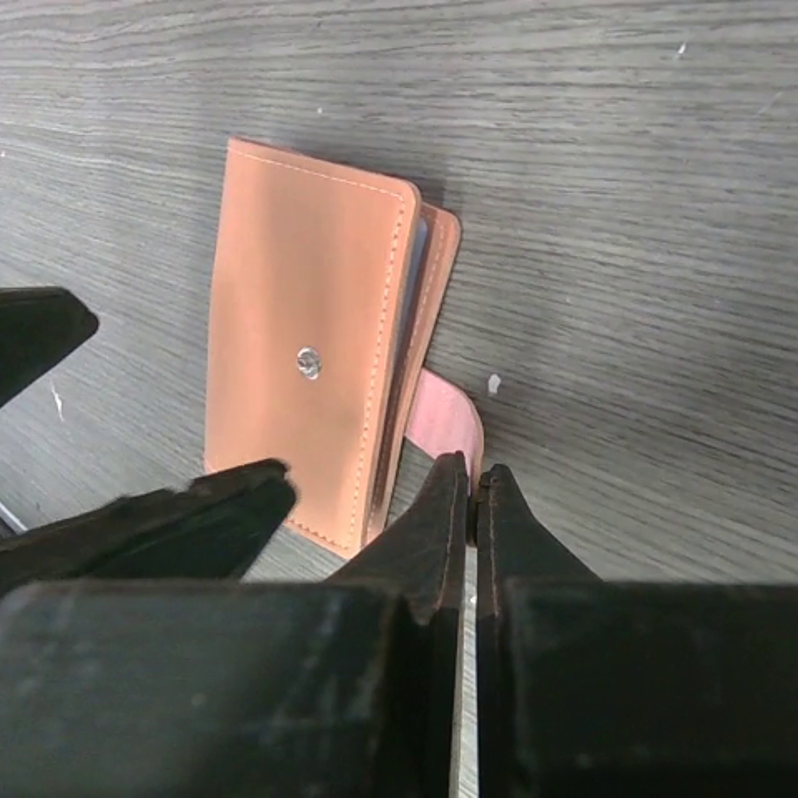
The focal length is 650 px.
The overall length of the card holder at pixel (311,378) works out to 106 millimeters.
